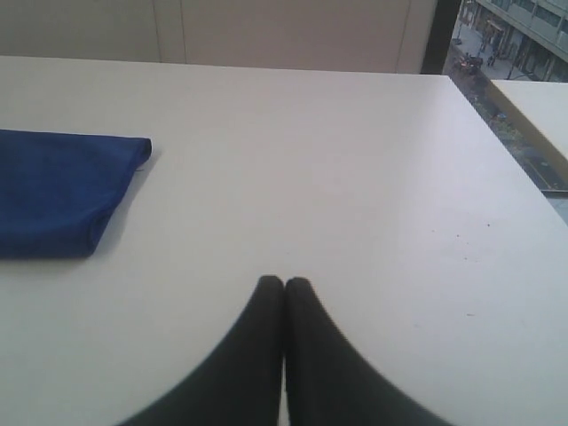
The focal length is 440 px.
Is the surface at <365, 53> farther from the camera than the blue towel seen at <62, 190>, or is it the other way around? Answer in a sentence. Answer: Given the surface at <365, 53> and the blue towel seen at <62, 190>, the farther one from the lens is the surface at <365, 53>.
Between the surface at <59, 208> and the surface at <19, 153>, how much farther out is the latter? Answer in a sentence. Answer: The depth gap between the surface at <59, 208> and the farther surface at <19, 153> is 2.5 in.
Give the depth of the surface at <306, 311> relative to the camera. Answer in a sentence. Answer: The z-distance from the camera to the surface at <306, 311> is 3.8 in.
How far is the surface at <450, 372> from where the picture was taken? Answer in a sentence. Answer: From the viewpoint of this photo, the surface at <450, 372> is 10.8 in away.
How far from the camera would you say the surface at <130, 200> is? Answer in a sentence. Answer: The surface at <130, 200> lies at roughly 16.1 in from the camera.
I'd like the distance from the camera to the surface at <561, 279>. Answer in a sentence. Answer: Measured from the camera, the surface at <561, 279> is 13.3 in away.
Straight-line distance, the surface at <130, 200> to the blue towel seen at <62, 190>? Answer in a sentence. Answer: The surface at <130, 200> and the blue towel seen at <62, 190> are 2.3 in apart.
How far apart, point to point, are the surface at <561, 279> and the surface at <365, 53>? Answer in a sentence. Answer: The direct distance between the surface at <561, 279> and the surface at <365, 53> works out to 24.0 in.
